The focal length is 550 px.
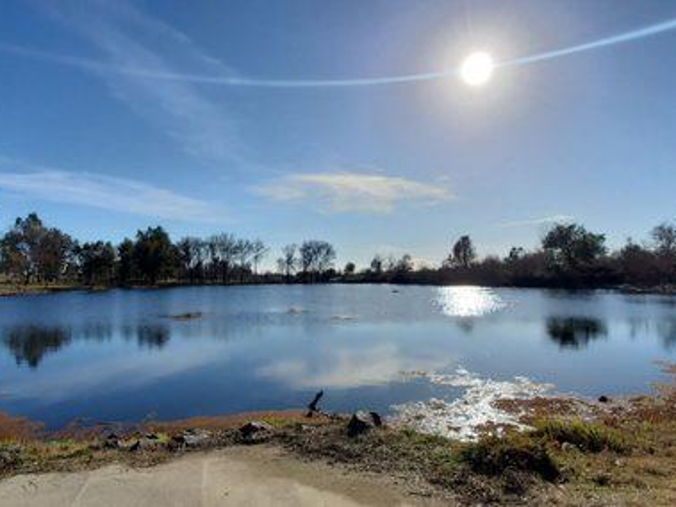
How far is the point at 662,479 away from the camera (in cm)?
689

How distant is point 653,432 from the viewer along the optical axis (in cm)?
1015

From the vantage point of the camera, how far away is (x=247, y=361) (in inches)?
995

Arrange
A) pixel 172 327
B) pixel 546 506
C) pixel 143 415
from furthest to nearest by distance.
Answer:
pixel 172 327
pixel 143 415
pixel 546 506

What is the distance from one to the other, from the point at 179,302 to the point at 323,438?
61.6 metres

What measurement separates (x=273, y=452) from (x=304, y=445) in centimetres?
54

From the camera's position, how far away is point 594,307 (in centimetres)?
5430

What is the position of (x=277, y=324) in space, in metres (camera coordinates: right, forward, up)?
(-4.56, 41.75, -5.36)

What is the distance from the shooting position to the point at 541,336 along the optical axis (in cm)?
3326

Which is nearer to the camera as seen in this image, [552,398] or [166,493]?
[166,493]

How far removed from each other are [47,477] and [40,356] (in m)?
22.1

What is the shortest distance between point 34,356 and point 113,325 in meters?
13.3

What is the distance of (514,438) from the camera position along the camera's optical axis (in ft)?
26.9

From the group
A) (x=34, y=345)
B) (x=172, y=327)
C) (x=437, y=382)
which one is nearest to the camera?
(x=437, y=382)

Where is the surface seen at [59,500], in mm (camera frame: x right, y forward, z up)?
(-3515, 7032, -3129)

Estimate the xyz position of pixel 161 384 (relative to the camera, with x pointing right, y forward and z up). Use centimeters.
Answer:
(-650, 2044, -485)

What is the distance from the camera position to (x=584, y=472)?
288 inches

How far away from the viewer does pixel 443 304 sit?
6343 centimetres

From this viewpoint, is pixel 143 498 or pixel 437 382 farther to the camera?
pixel 437 382

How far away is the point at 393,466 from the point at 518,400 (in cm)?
1058

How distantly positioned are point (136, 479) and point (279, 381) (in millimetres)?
13358

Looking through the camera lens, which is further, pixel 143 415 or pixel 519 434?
pixel 143 415

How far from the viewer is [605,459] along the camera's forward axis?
26.3 ft
